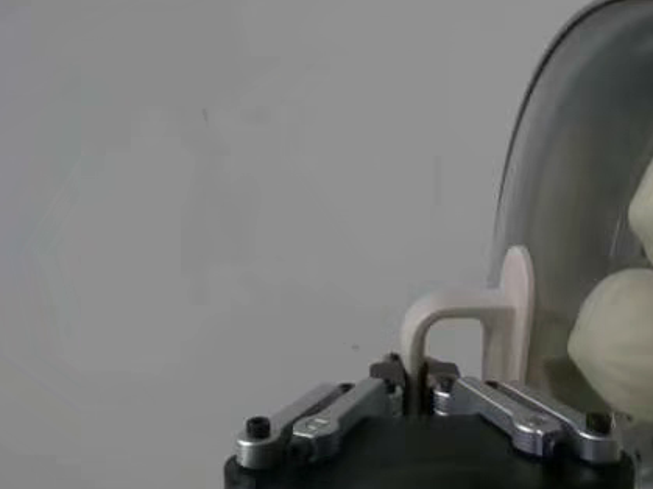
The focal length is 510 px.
What's the distance from my viewpoint to the surface at (423, 253) (millimetres)?
roughly 488 mm
What's the distance from my viewpoint to the surface at (262, 396) (millimetres)?
roughly 518 mm
What's the distance from my viewpoint to the surface at (248, 87) (millimetres)?
roughly 486 mm
What's the distance from my viewpoint to the surface at (116, 50) (millimetres)?
roughly 495 mm
What's the distance from my viewpoint to the surface at (201, 324) (millimetres)?
roughly 514 mm
